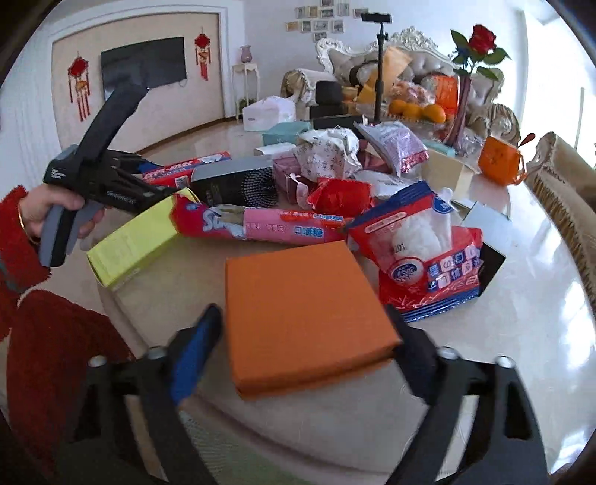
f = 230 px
- I'm trying to figure out if the orange box at (302, 310) or the yellow carton at (134, 239) is closer to the camera. Which?
- the orange box
- Please tell me the depth of the crinkly tissue pack at (421, 254) as seen from the camera. Answer in centimetres. No need to be exact. Say it as you would aloud.
- eleven centimetres
- What's the z-distance of the spot at pixel (158, 178) from the camera (centimetres)? No need to be exact. Say it as you would aloud.
- nineteen centimetres
- Report the depth value at the spot at pixel (187, 321). Answer in centimetres. No need to be exact. Say it as you would aloud.
- twelve centimetres
- How far does the camera sit from the spot at pixel (364, 149) (centimetres)? No need to be exact. Say it as you would aloud.
- twenty-three centimetres
